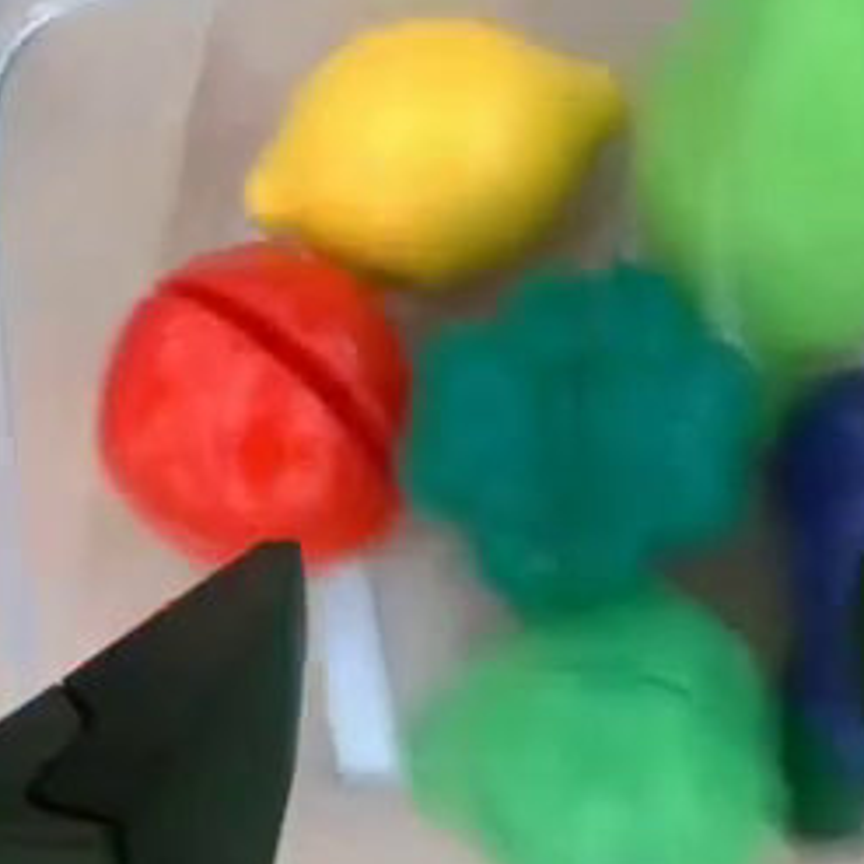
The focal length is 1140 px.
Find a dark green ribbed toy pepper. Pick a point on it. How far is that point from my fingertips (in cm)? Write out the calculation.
Where the fingertips would meet: pixel (567, 598), depth ≈ 10.9 cm
Dark green ribbed toy pepper: pixel (582, 428), depth ≈ 14.7 cm
Ahead = object depth - fingertip depth = 14.7 - 10.9 = 3.8 cm
Right of the fingertips ≈ 0.6 cm
Down from the fingertips ≈ -1.6 cm
Distance = sqrt(ahead^2 + right^2 + down^2) = sqrt(3.8^2 + 0.6^2 + (-1.6)^2) = 4.2 cm
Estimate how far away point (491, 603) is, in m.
0.204
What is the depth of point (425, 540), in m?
0.207
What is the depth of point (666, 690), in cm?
15.0
